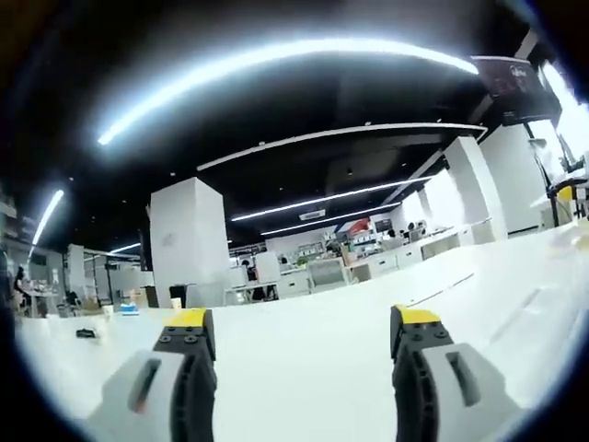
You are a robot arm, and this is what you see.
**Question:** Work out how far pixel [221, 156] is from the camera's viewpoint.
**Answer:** approximately 287.8 centimeters

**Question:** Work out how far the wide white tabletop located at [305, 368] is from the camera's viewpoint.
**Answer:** approximately 26.8 centimeters

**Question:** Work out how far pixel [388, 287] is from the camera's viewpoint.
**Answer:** approximately 71.0 centimeters

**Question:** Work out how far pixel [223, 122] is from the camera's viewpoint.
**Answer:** approximately 223.1 centimeters

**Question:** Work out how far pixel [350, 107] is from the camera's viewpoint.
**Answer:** approximately 247.1 centimeters

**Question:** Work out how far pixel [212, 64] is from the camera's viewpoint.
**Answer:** approximately 125.0 centimeters

